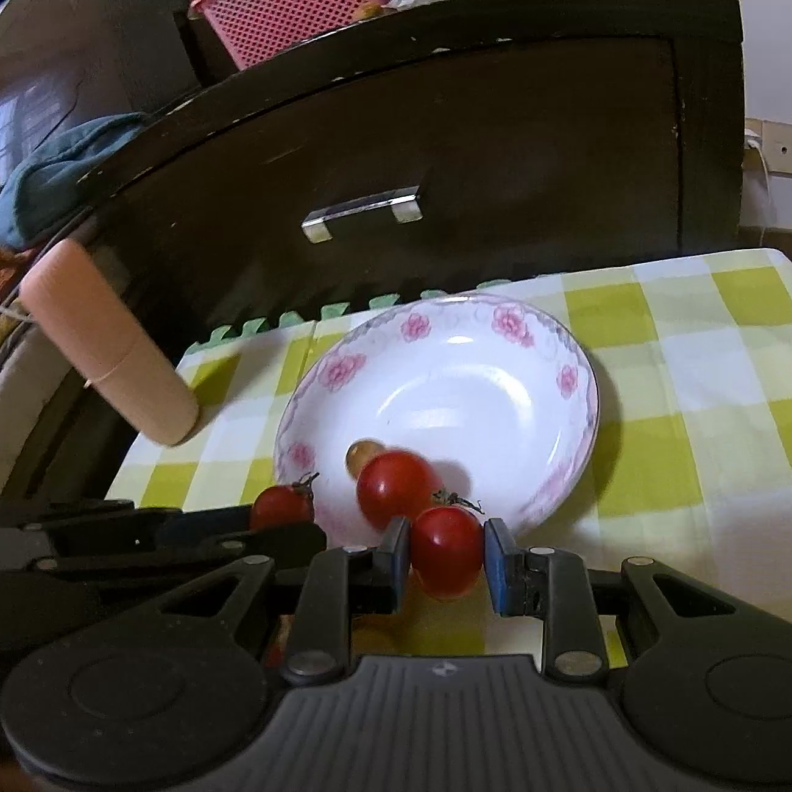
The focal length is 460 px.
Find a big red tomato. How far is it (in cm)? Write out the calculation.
Position in the image: (395, 488)
Edge pixels: (361, 512), (428, 462)
Span in pixels = √((428 - 361)² + (512 - 462)²) = 84 px
Real span ≈ 4.0 cm
Depth = focal length · real span / span in pixels = 460 · 4.0 / 84 = 21.9 cm
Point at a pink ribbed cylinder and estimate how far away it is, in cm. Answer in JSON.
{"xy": [111, 360], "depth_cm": 25.3}
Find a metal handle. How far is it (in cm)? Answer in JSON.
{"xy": [406, 209], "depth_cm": 28.0}
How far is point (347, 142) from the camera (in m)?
0.26
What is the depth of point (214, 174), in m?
0.28
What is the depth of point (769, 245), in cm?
58.7
